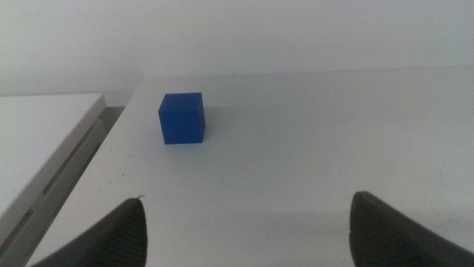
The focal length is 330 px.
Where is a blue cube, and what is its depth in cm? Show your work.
Location: (181, 107)
Edges: (180, 94), (182, 143)
Span in pixels = √((182 - 180)² + (143 - 94)²) = 49 px
Actual span ≈ 6.7 cm
Depth = focal length × actual span / span in pixels = 330 × 6.7 / 49 = 45.1 cm
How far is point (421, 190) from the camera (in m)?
0.34
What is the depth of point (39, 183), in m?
0.39
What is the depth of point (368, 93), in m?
0.53
